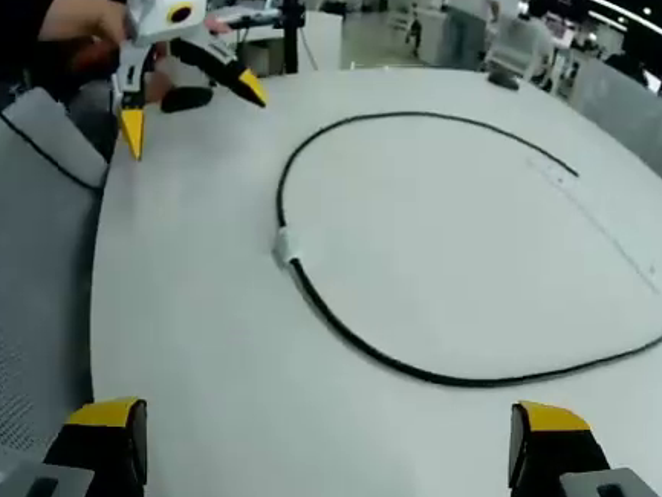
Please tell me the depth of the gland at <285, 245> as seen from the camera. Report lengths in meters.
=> 0.256 meters
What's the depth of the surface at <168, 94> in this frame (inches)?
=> 19.0 inches
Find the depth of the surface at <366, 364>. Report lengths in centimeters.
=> 19.3 centimeters
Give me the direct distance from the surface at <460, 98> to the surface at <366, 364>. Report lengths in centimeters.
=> 52.2 centimeters
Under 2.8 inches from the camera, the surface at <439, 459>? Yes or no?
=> no
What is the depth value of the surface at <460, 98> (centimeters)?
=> 51.6 centimeters
